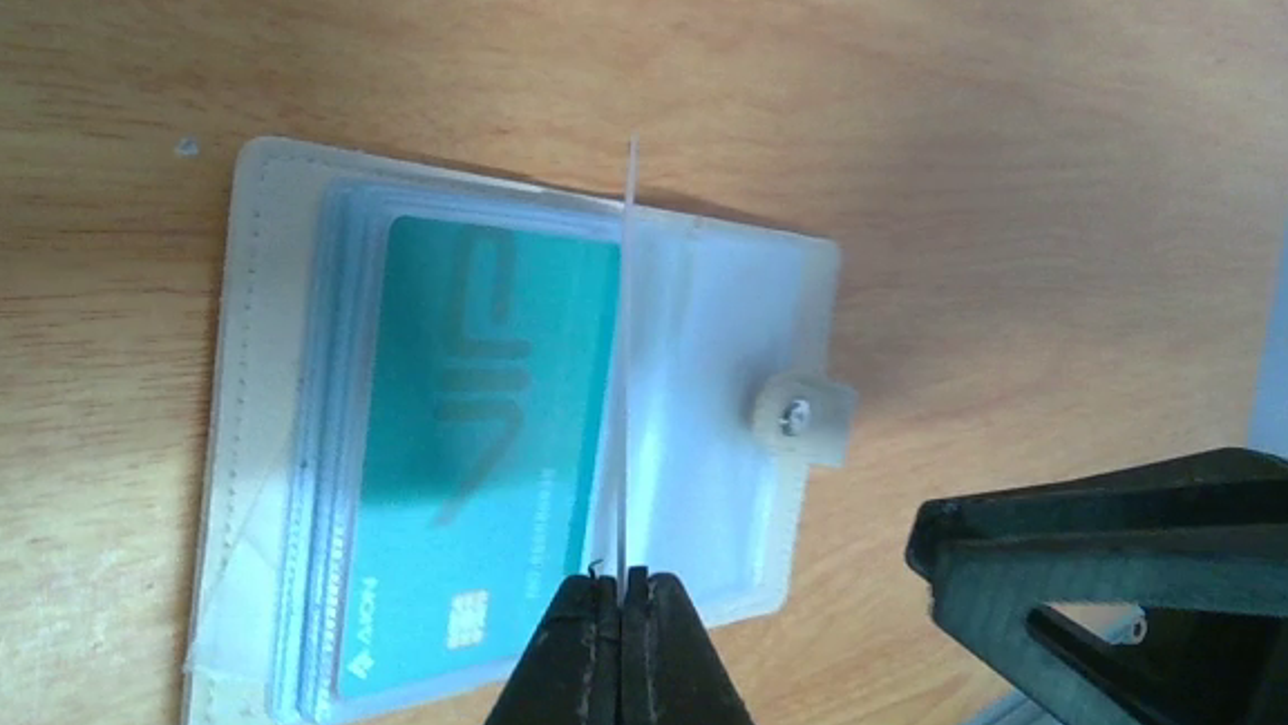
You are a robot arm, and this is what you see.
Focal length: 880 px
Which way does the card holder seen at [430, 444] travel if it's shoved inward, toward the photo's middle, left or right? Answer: right
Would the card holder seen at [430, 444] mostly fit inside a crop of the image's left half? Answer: yes
